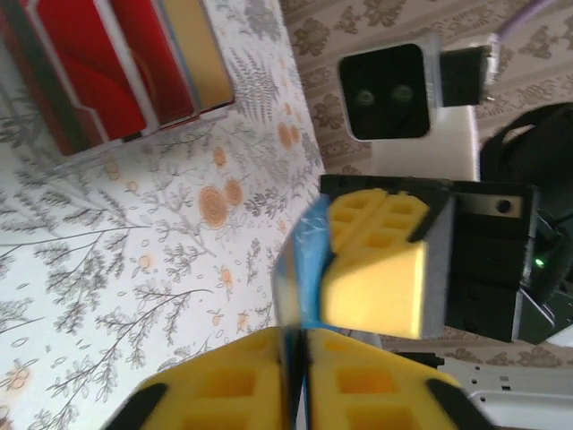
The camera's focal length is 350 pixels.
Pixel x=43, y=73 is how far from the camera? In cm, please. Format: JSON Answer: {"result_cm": 18.1}
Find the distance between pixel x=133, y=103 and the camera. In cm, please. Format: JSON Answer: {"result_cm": 19.3}
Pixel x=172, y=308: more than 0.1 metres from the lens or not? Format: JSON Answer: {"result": true}
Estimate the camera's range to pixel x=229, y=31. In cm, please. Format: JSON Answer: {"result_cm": 41.8}
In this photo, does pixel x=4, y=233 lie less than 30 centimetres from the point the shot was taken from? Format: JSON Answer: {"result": true}
